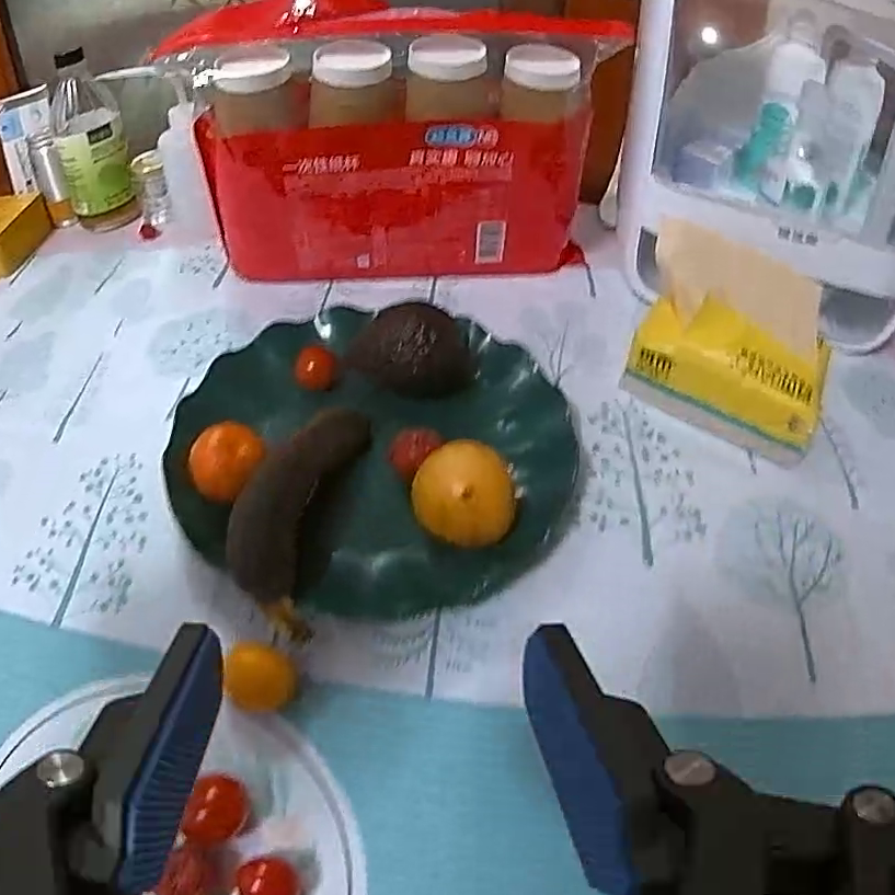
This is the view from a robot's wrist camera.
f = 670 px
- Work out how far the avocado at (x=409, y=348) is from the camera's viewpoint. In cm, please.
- Somewhere near 40.0 cm.
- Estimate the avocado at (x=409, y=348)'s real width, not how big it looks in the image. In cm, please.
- roughly 7.1 cm
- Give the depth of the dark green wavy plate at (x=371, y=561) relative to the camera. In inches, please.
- Maybe 13.8 in.
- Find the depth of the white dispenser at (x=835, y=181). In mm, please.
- Roughly 369 mm from the viewpoint.
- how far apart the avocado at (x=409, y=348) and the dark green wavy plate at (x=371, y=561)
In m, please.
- roughly 0.132 m
